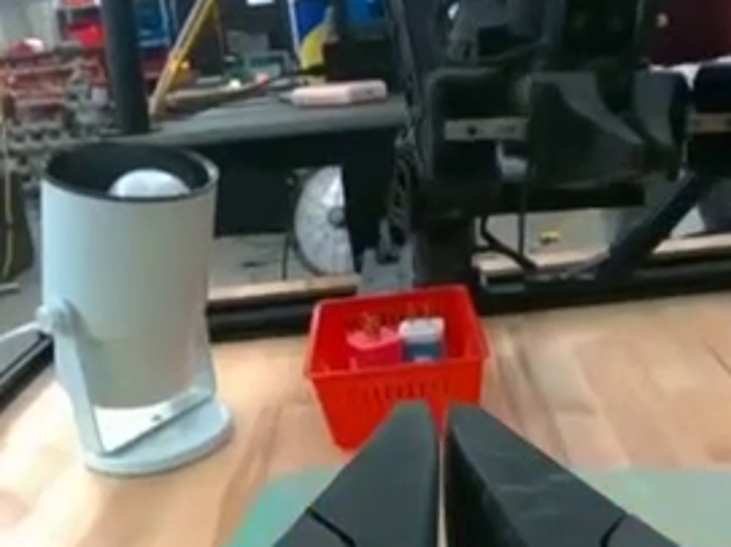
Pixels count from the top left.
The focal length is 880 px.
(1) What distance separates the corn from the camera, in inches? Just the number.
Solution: No corn visible
